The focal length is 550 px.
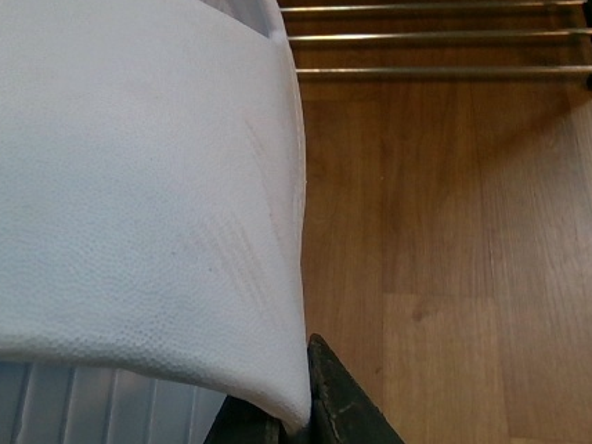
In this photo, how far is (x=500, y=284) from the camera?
0.536 m

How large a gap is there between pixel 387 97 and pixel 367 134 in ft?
0.193

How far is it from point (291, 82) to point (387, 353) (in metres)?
0.426

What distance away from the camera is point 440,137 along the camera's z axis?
24.53 inches

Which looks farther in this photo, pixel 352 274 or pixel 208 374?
pixel 352 274

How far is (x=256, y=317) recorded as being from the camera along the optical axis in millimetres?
73

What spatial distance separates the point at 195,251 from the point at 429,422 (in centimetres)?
45.6

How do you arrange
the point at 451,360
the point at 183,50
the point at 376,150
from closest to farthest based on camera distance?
the point at 183,50 < the point at 451,360 < the point at 376,150

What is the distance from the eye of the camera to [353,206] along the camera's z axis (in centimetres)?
58.4

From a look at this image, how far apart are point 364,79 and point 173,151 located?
623 millimetres

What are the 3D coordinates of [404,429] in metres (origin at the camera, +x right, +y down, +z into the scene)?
(0.091, 0.175, 0.469)

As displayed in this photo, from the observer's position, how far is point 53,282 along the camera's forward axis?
0.058 metres

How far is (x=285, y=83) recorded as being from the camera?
113 mm

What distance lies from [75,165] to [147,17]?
37 mm

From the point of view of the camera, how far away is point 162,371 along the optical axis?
0.063 meters

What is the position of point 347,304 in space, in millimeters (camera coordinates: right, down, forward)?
(49, 80, 533)

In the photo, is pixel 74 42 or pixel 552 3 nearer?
pixel 74 42

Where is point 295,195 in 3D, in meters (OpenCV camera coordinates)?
(0.000, -0.005, 0.105)

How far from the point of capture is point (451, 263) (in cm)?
54.9

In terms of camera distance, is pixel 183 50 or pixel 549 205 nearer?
pixel 183 50

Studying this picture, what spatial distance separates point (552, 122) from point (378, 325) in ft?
0.997

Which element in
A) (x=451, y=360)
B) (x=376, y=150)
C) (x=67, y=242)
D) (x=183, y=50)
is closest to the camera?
(x=67, y=242)

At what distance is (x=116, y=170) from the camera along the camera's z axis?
68mm
